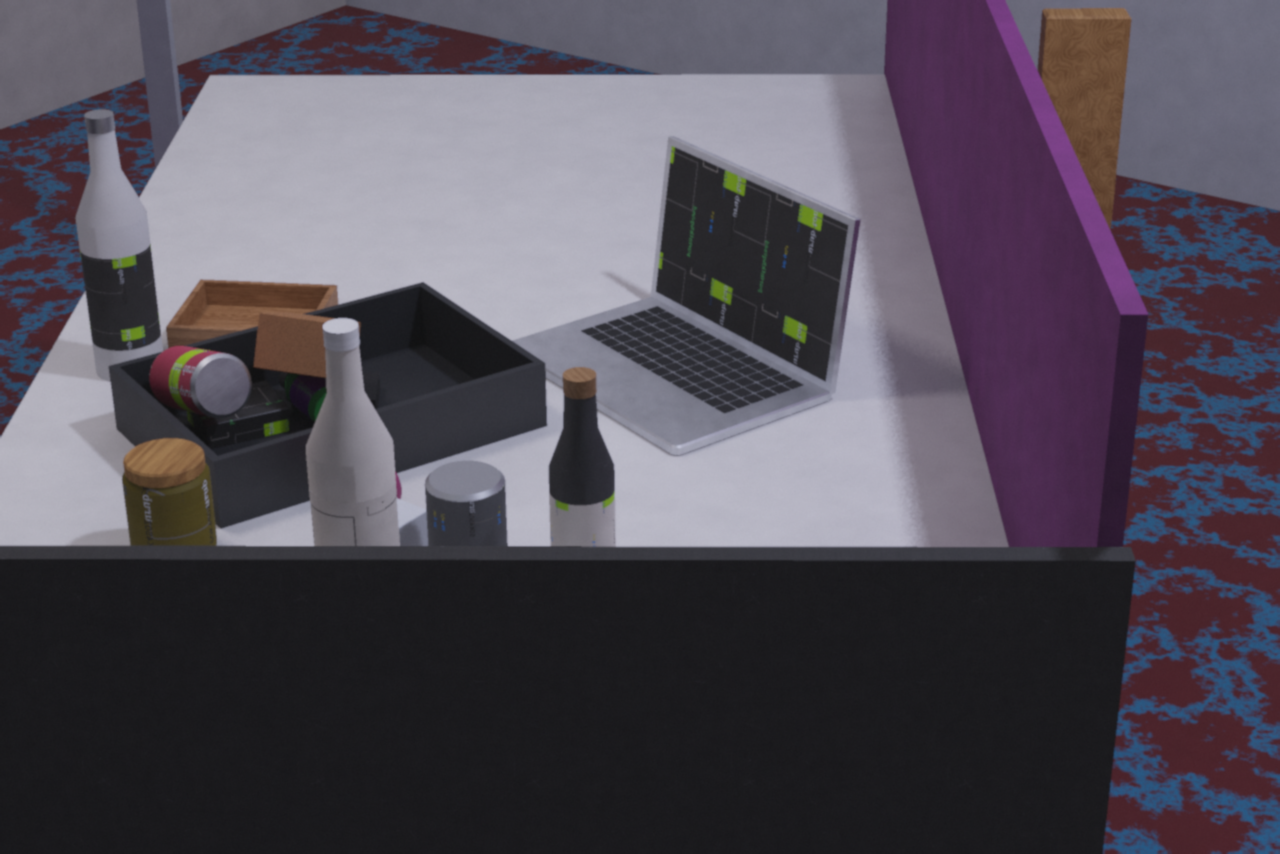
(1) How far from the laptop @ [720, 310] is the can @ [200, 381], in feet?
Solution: They're about 2 ft apart.
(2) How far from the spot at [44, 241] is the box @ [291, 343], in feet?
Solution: The distance is about 9 ft.
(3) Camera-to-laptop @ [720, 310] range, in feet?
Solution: I'd estimate 8 ft.
